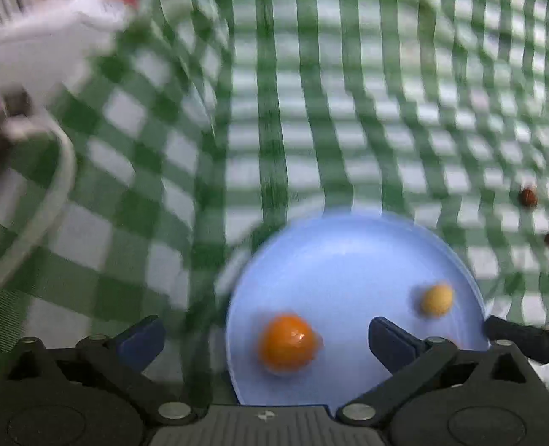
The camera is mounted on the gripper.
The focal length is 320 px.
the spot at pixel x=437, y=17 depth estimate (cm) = 35.9
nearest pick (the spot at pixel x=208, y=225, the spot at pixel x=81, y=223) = spot at pixel x=81, y=223
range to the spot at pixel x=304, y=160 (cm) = 31.6
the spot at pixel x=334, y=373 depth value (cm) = 19.7
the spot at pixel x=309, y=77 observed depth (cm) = 41.0
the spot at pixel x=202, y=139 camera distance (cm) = 28.9
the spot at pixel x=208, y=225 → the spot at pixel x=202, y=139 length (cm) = 8.6
